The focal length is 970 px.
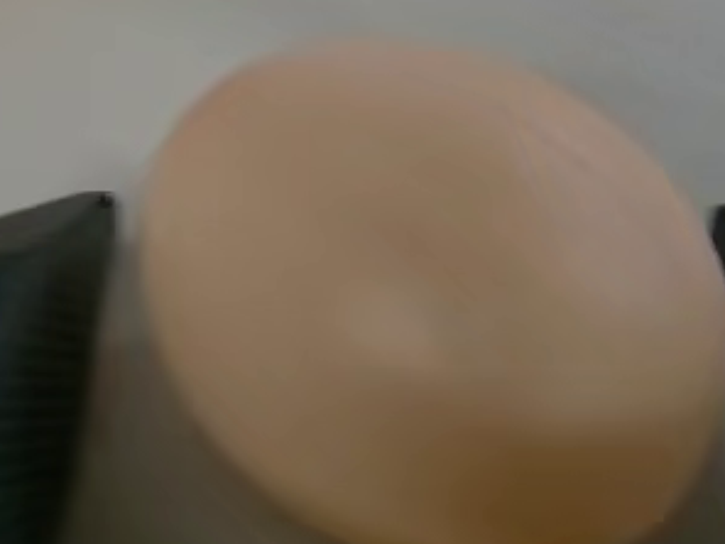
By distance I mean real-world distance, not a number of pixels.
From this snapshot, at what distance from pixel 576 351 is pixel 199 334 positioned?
3.0cm

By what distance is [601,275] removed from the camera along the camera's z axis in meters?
0.075

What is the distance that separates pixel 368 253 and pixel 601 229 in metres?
0.019

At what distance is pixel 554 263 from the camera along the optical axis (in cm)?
7.5

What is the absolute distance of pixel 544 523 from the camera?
75 mm

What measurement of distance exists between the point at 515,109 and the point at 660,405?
0.087 feet

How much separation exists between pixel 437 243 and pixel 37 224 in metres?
0.038

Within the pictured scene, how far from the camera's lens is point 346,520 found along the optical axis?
78 millimetres

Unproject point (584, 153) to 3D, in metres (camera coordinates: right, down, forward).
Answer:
(0.018, -0.010, 0.080)

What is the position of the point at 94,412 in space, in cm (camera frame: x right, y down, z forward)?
(-2.6, 1.3, 9.4)

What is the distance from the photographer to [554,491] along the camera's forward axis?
74 mm

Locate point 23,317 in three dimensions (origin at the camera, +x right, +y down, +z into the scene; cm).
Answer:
(-2.6, 0.3, 7.5)

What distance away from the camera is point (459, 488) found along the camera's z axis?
7.4 cm

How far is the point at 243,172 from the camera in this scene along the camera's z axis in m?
0.081

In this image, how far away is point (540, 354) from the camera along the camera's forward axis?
7.3cm

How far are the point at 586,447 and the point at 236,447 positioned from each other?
0.028m

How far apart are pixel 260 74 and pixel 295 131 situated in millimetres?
12

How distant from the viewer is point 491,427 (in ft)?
0.238
